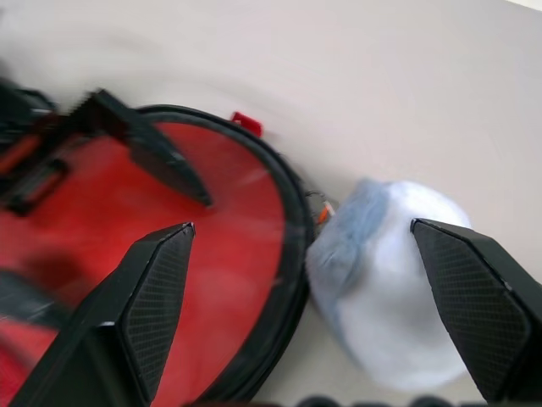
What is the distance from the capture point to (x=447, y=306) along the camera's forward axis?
0.276 feet

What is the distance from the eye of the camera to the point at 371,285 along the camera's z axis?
0.373 feet

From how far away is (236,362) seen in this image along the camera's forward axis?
152 mm

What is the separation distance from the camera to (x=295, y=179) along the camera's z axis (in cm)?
20.4

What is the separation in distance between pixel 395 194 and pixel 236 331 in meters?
0.096

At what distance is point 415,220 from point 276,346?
0.301 feet

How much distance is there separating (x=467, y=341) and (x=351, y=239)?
0.051m

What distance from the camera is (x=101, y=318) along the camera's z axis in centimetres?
5.8

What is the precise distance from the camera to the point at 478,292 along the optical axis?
2.80 inches

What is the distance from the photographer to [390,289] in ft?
0.350

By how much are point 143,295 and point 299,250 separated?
0.122 metres

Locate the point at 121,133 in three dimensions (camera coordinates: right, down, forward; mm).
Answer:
(-73, -35, 167)

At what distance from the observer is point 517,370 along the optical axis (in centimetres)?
6.1

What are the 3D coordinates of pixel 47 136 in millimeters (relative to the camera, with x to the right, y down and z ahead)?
(-104, -32, 157)

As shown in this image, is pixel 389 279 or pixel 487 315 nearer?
pixel 487 315

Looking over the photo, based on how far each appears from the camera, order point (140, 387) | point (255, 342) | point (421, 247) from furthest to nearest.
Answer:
point (255, 342) > point (421, 247) > point (140, 387)

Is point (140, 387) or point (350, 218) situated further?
point (350, 218)

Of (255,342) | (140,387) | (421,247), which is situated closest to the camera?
(140,387)

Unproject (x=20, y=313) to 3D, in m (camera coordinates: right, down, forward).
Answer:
(-0.090, 0.040, 0.121)

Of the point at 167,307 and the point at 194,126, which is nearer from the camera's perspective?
the point at 167,307

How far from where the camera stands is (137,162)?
6.68 inches

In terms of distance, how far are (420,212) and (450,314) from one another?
0.038m
